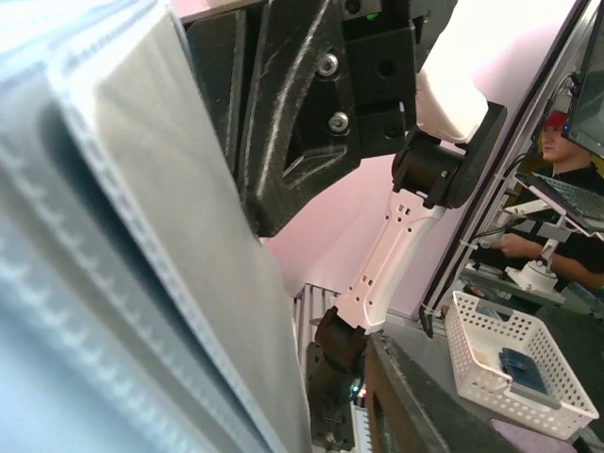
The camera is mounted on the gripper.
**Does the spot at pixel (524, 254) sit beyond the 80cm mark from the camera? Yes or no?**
Yes.

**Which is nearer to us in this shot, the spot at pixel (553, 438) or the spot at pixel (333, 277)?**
The spot at pixel (553, 438).

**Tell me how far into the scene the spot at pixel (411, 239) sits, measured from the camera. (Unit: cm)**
45.6cm.

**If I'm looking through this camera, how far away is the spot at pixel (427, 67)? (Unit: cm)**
29.1cm.

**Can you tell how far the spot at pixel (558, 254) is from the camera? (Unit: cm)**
129.2cm.

